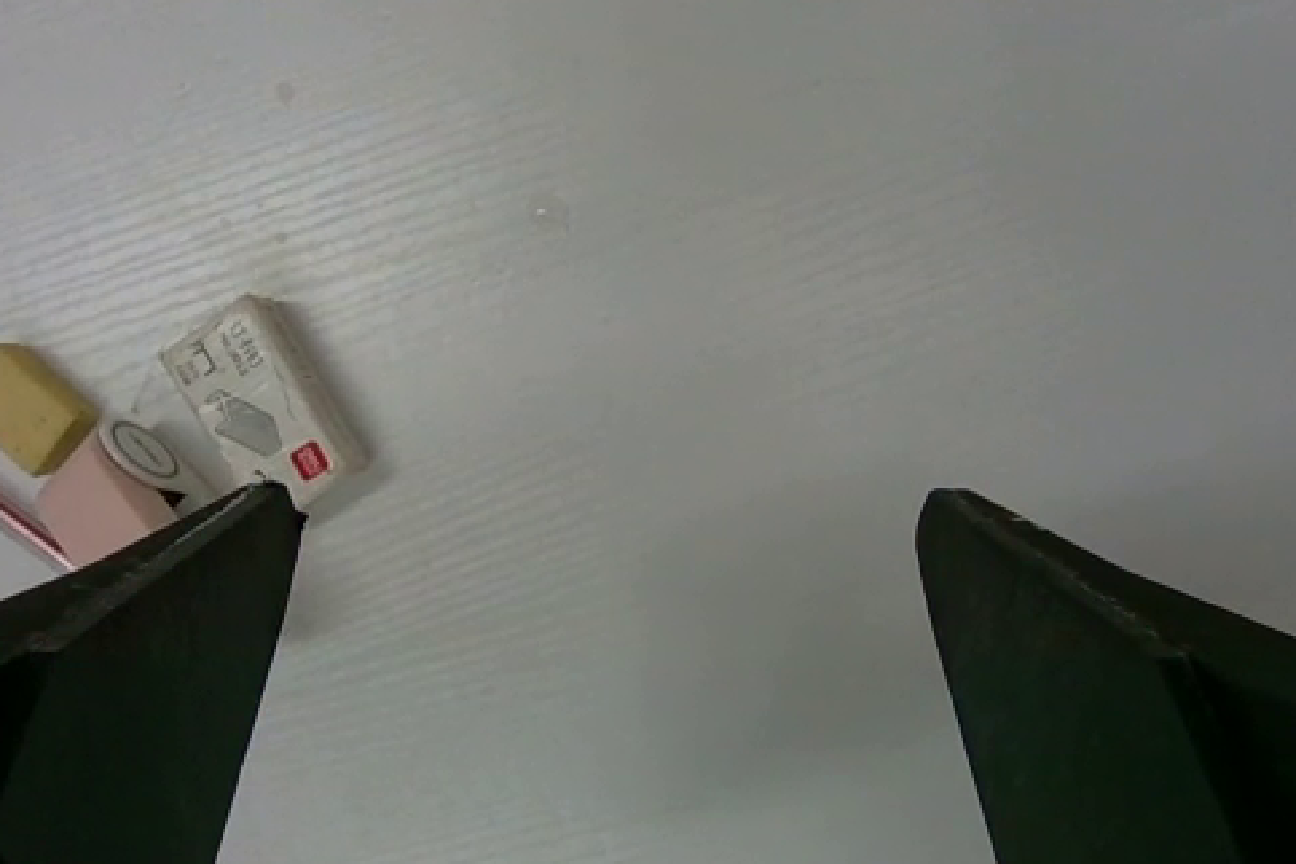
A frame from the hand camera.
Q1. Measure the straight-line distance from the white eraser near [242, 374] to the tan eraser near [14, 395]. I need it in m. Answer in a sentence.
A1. The distance is about 0.067 m.

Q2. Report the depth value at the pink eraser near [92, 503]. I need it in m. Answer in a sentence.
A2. It's 0.261 m away.

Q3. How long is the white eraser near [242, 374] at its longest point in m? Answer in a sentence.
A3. It's 0.053 m long.

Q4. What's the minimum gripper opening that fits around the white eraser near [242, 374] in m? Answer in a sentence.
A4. I'd say 0.030 m.

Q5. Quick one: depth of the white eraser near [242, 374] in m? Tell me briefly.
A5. About 0.273 m.

